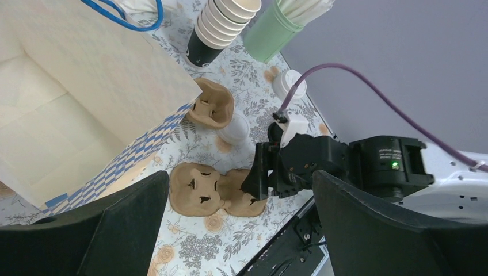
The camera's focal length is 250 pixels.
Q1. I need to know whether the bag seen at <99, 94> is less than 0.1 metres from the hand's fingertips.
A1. No.

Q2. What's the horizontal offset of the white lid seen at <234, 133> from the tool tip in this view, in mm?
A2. From here, 23 millimetres left.

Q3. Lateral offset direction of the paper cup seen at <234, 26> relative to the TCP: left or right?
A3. My answer: left.

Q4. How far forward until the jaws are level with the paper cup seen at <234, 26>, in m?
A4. That'd be 0.389 metres.

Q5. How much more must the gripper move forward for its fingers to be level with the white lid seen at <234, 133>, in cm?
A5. Something like 29.9 centimetres.

